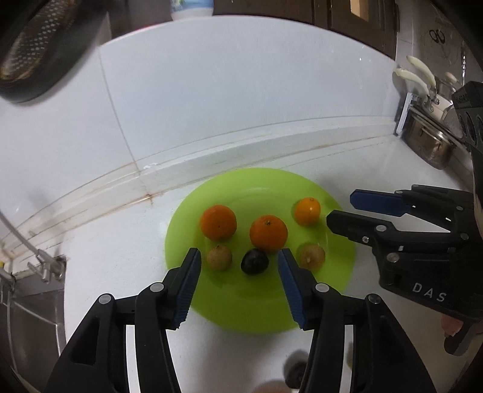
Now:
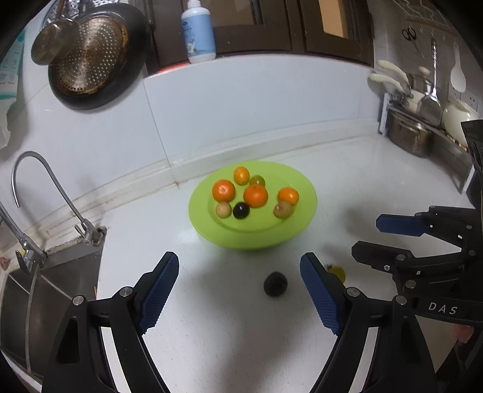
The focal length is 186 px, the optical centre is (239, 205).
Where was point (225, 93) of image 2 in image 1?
[223, 66]
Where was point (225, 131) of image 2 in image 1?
[218, 122]
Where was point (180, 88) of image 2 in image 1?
[153, 56]
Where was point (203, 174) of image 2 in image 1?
[186, 183]
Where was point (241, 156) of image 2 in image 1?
[240, 158]
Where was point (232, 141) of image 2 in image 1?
[229, 137]
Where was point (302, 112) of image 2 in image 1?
[322, 102]
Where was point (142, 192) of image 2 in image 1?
[105, 209]
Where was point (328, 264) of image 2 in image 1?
hidden
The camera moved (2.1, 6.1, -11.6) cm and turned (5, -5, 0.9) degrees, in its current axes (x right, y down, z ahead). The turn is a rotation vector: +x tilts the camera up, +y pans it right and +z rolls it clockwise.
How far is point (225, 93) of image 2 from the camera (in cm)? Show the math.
Same point in image 1: (223, 66)
Lens distortion: too large to triangulate
Depth ≈ 32.7 cm
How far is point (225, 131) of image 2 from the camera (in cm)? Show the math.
Same point in image 1: (218, 122)
Lens distortion: too large to triangulate
Depth ≈ 38.1 cm
